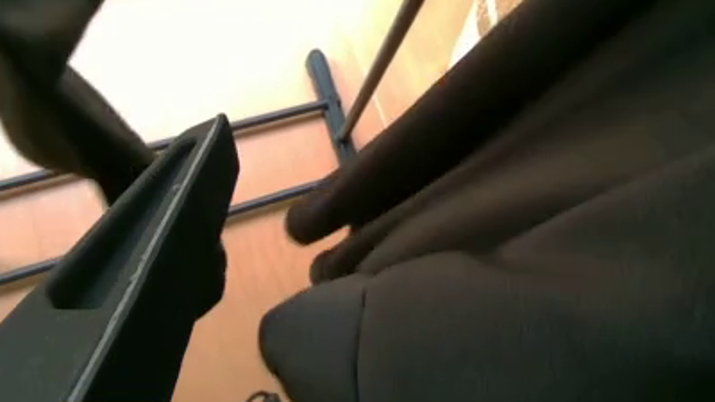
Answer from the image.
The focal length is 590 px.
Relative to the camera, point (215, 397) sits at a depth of 109.5 cm.
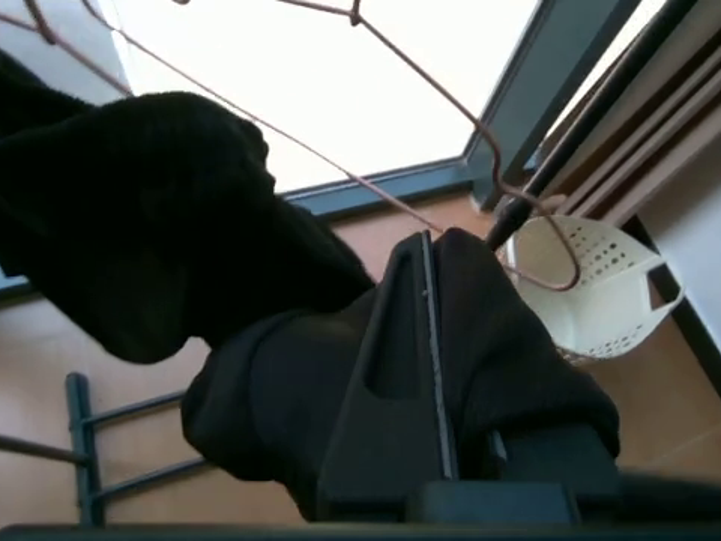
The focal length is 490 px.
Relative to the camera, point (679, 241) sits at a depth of 134.9 cm.
